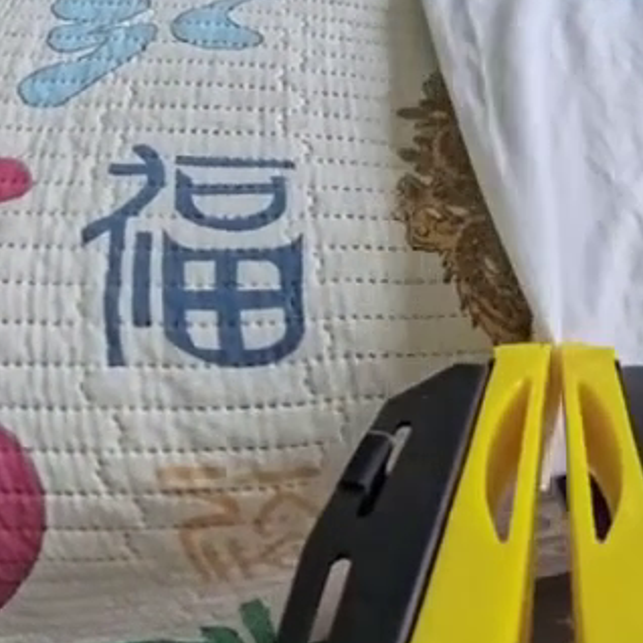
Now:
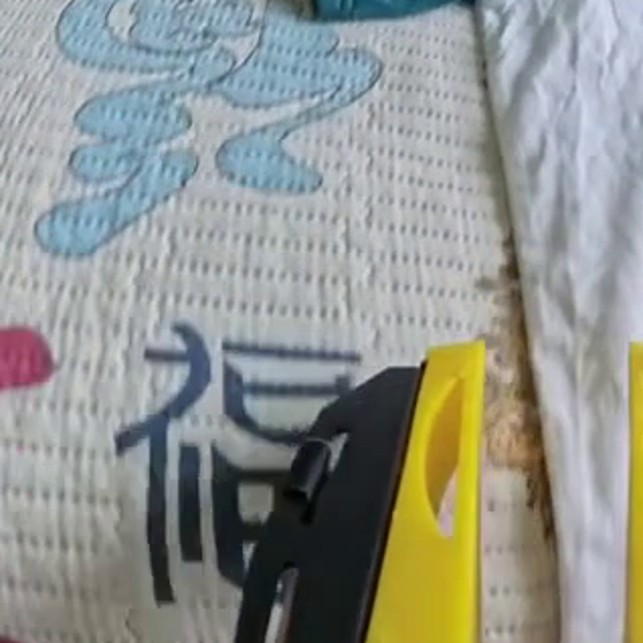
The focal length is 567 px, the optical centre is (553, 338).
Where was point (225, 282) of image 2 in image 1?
[178, 114]
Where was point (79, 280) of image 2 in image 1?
[55, 121]
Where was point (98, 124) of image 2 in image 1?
[70, 11]
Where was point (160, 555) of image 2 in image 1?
[114, 323]
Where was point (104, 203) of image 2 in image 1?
[76, 66]
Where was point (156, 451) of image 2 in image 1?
[115, 240]
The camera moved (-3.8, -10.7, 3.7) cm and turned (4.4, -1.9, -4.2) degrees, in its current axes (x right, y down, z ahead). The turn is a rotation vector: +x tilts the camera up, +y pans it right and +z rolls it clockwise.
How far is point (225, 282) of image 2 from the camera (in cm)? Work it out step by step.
Same point in image 1: (178, 114)
Lens distortion: too large to triangulate
Depth by eye ≈ 28.8 cm
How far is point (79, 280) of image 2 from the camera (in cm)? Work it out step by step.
Same point in image 1: (55, 121)
Lens distortion: too large to triangulate
Depth by eye ≈ 24.4 cm
